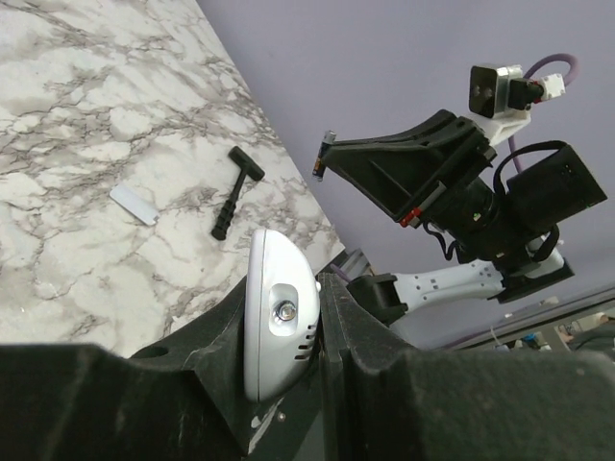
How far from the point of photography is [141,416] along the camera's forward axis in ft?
0.16

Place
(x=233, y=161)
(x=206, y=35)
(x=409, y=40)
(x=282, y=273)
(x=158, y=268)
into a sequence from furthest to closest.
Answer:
1. (x=206, y=35)
2. (x=409, y=40)
3. (x=233, y=161)
4. (x=158, y=268)
5. (x=282, y=273)

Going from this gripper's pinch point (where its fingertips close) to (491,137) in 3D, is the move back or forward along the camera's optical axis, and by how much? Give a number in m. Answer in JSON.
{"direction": "forward", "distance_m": 0.157}

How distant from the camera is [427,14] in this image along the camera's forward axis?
702mm

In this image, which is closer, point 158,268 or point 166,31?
point 158,268

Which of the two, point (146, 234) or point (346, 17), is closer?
point (146, 234)

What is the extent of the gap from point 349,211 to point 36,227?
62.6cm

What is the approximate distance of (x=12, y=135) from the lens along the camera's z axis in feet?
1.23

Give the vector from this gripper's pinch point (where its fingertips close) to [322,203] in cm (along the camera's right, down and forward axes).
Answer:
(3.5, -9.4, 73.7)

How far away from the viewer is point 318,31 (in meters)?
0.79

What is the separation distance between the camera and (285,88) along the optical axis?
0.85 meters

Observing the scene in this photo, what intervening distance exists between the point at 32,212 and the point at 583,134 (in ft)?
2.68

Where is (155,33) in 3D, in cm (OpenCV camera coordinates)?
(-27.5, -35.8, 66.0)

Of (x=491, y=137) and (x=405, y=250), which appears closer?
(x=491, y=137)

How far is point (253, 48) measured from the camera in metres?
0.86

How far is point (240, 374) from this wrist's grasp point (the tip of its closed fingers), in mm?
58

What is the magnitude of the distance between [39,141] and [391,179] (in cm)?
36.7

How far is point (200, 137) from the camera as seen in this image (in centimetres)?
62.1

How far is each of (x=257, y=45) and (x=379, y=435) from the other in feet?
3.08

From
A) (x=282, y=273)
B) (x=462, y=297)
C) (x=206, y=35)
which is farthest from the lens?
(x=206, y=35)

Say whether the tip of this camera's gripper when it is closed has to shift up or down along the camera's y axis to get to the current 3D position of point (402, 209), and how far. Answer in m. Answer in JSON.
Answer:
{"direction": "up", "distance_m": 0.040}

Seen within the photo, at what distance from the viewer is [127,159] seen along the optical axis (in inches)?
18.76

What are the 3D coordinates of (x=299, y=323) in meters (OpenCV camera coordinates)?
(-0.003, 0.022, 0.096)

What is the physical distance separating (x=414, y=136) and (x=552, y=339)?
67.2 centimetres

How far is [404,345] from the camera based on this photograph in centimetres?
8.1

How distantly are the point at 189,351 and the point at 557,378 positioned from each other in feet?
0.21

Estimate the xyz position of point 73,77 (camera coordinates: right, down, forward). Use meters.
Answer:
(-0.299, -0.199, 0.470)
